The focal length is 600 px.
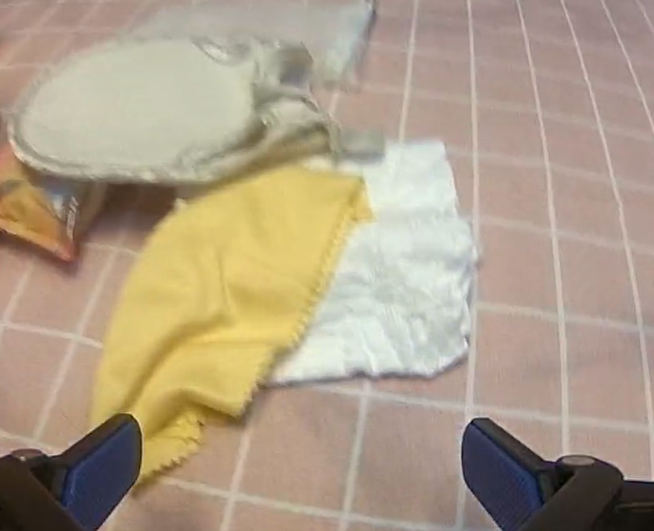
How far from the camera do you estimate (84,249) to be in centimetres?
26.0

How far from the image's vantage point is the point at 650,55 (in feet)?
1.272

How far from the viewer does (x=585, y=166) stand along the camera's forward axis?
0.305m

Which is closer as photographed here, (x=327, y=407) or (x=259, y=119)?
(x=327, y=407)

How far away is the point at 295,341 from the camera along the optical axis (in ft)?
0.735

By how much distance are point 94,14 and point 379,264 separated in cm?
31.4

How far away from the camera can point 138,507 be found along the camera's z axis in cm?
19.3

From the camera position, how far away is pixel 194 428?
20.7 centimetres

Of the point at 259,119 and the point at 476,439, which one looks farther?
the point at 259,119

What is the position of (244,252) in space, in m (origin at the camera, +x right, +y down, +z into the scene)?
(-0.031, -0.005, 0.224)

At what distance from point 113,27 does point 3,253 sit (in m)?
0.205

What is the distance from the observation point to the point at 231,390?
203mm

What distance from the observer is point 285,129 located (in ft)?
0.811

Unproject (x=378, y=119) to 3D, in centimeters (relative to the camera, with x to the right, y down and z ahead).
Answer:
(2.8, -7.9, 32.0)

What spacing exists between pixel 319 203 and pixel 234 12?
0.730 ft

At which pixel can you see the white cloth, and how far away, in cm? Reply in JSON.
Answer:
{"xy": [395, 287], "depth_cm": 22.8}

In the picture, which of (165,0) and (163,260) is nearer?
(163,260)

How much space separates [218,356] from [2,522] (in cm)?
13.5
